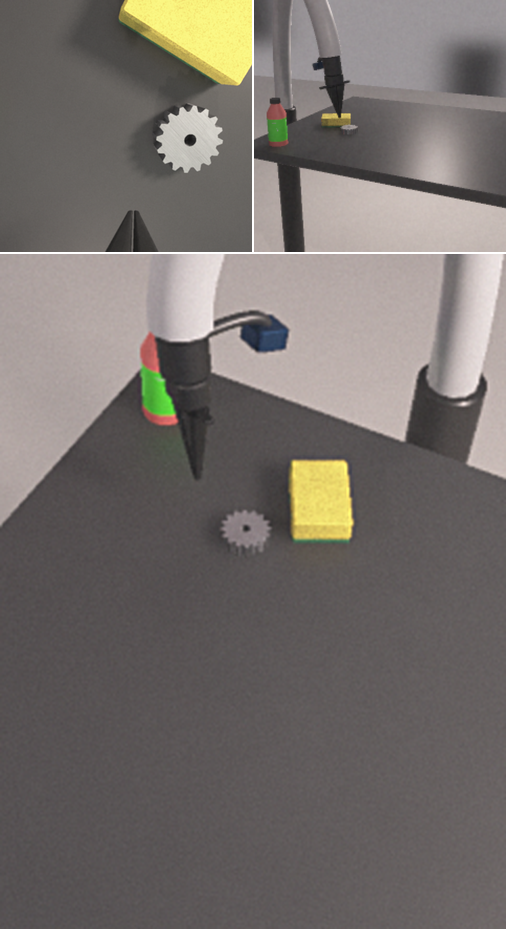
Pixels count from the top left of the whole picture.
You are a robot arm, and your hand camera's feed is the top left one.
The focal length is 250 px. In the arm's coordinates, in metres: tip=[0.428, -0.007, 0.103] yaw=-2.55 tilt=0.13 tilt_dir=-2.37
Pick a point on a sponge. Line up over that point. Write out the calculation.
Sponge: pixel (206, 31)
Where the gripper would land: (124, 173)
Error right in the image ≈ 0.052 m
Error up in the image ≈ 0.115 m
Image right, in the arm's axes = (cos(yaw), sin(yaw)) = (cos(-2.55), sin(-2.55)) = (-0.830, -0.558)
Image up, in the arm's axes = (-sin(yaw), cos(yaw)) = (0.558, -0.830)
Move = error right * image right + error up * image up = 0.052 * (-0.830, -0.558) + 0.115 * (0.558, -0.830) = (0.021, -0.124) m
Target = tip + move = (0.428, -0.007) + (0.021, -0.124) = (0.449, -0.131) m
Length of the move = sqrt(0.021^2 + (-0.124)^2) = 0.126 m
Lined up already (within 0.02 m)? 0.126 >= 0.02, so no
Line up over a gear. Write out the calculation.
Gear: pixel (195, 143)
Where the gripper would land: (124, 173)
Error right in the image ≈ 0.056 m
Error up in the image ≈ 0.032 m
Image right, in the arm's axes = (cos(yaw), sin(yaw)) = (cos(-2.55), sin(-2.55)) = (-0.830, -0.558)
Image up, in the arm's axes = (-sin(yaw), cos(yaw)) = (0.558, -0.830)
Move = error right * image right + error up * image up = 0.056 * (-0.830, -0.558) + 0.032 * (0.558, -0.830) = (-0.029, -0.058) m
Target = tip + move = (0.428, -0.007) + (-0.029, -0.058) = (0.399, -0.065) m
Length of the move = sqrt((-0.029)^2 + (-0.058)^2) = 0.065 m
Lined up already (within 0.02 m)? 0.065 >= 0.02, so no
